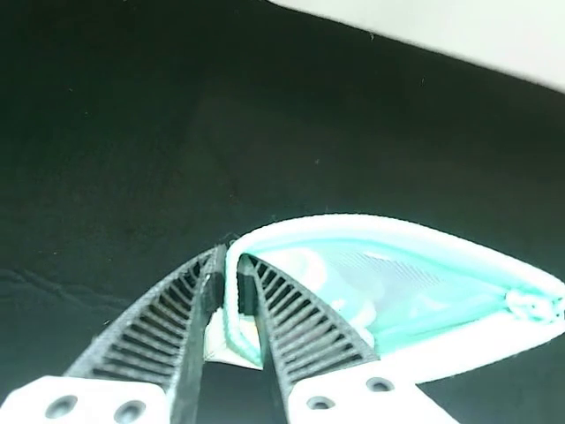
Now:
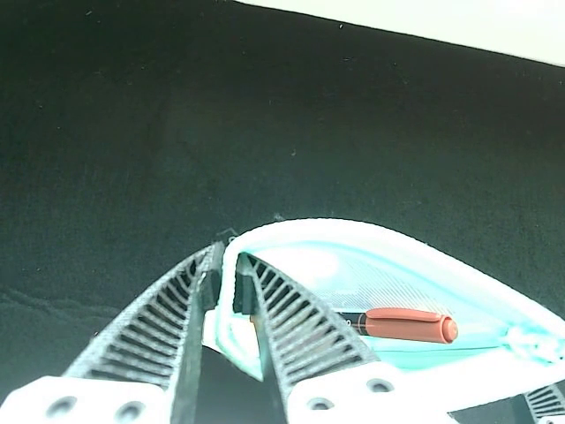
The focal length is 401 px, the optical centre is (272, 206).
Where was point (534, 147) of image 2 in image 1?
[564, 205]
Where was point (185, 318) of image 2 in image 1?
on the gripper
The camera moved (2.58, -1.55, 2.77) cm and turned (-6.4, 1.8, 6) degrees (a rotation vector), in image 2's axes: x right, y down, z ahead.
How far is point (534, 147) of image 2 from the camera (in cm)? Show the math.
In image 1: (564, 205)
Lens distortion: small
Corrected for the turn = (564, 205) rotated by (6.4, -1.8, -6) degrees = (544, 131)
Disparity in y = 131 - 147 = -16 px
Pixels from centre = 131 - 206 = -75 px
Depth = (focal length * move down - pixels from centre * move ahead) / disparity = (401 * (-1.55) - (-75) * 2.77) / (-16) = (-621.55 - (-207.75)) / (-16) = -413.8 / (-16) = 25.9 cm
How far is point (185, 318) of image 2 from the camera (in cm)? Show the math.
In image 1: it moves with the camera, so can't triangulate
Depth ≈ 10.1 cm
